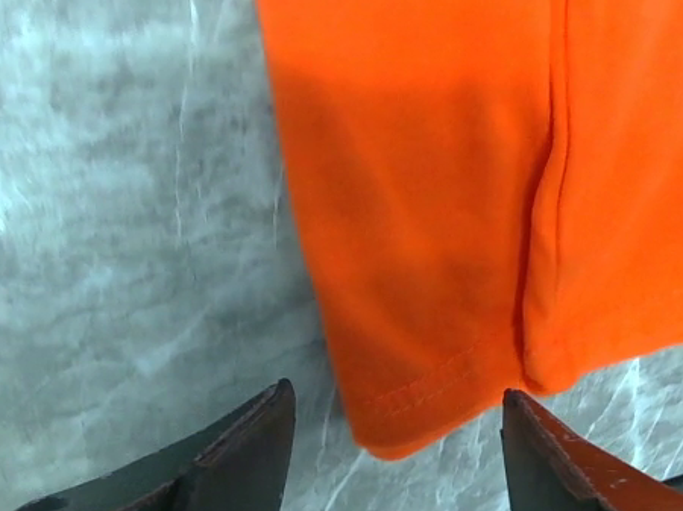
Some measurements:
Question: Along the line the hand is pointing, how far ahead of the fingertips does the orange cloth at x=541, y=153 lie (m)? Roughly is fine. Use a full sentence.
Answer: The axial distance from the jaws to the orange cloth at x=541, y=153 is 0.06 m.

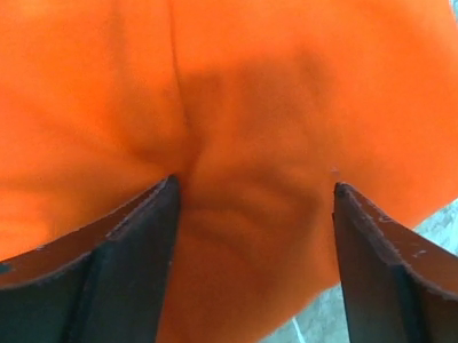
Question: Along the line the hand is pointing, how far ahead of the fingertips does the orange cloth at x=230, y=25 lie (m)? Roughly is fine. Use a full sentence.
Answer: The axial distance from the jaws to the orange cloth at x=230, y=25 is 0.04 m.

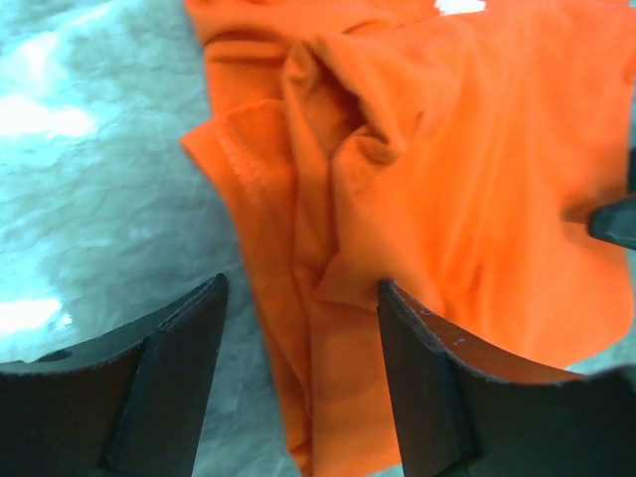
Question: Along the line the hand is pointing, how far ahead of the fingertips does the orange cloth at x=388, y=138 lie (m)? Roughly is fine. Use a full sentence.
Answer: The axial distance from the jaws to the orange cloth at x=388, y=138 is 0.03 m.

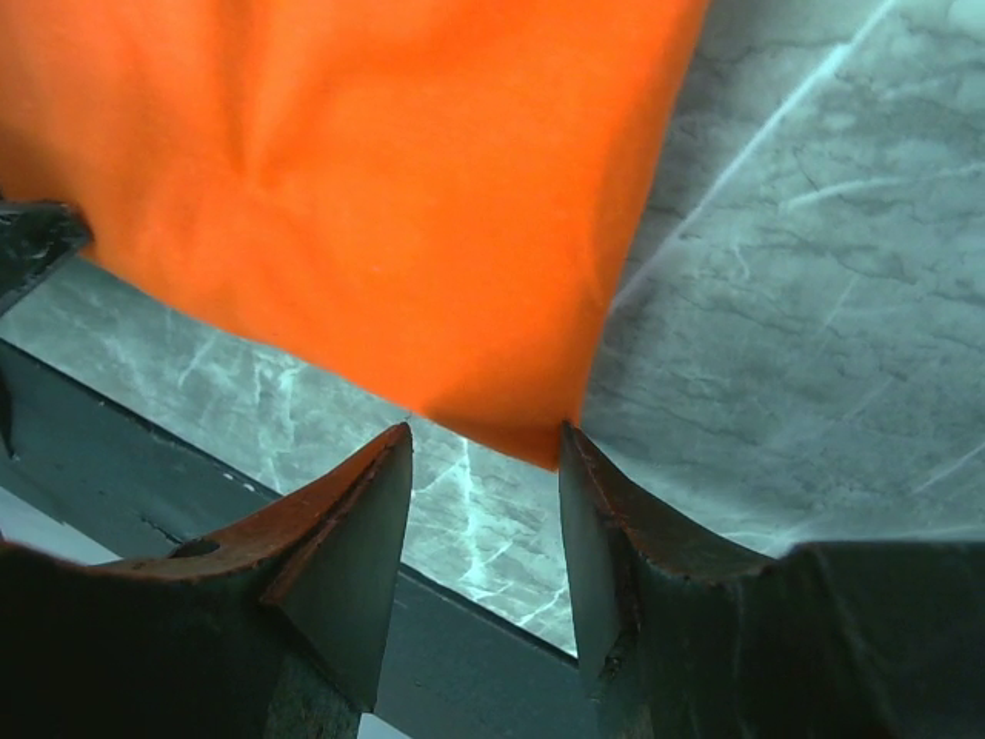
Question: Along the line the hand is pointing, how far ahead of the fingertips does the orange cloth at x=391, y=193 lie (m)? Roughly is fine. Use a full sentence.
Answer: The axial distance from the jaws to the orange cloth at x=391, y=193 is 0.04 m.

